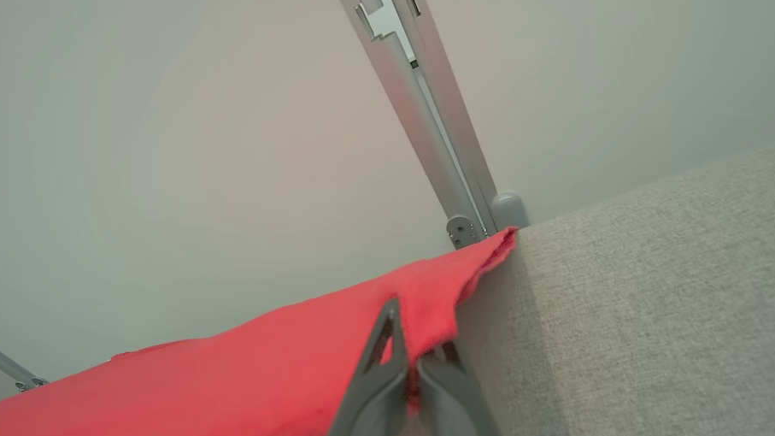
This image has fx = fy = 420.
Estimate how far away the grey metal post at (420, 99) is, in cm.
46.3
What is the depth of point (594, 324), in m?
0.18
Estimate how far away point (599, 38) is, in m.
0.43
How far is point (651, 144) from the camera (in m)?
0.49
